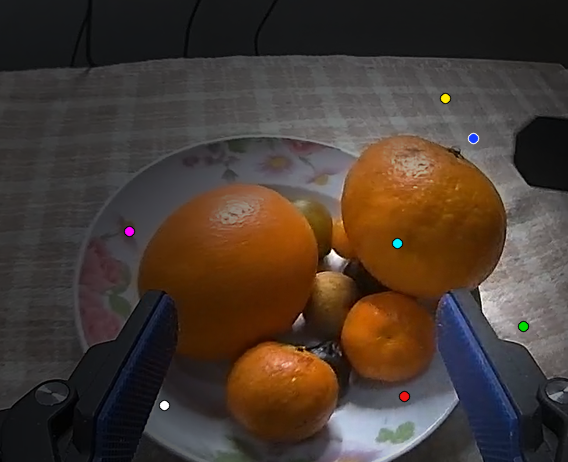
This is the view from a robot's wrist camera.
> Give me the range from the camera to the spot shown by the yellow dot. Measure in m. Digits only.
0.367
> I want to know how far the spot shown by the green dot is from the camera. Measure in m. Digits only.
0.231
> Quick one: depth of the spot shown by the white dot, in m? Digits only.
0.168
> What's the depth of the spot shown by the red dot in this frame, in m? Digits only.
0.183
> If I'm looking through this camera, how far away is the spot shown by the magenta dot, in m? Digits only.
0.217
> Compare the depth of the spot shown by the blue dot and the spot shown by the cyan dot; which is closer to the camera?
spot shown by the cyan dot
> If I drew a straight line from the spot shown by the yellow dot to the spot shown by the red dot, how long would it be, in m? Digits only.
0.268
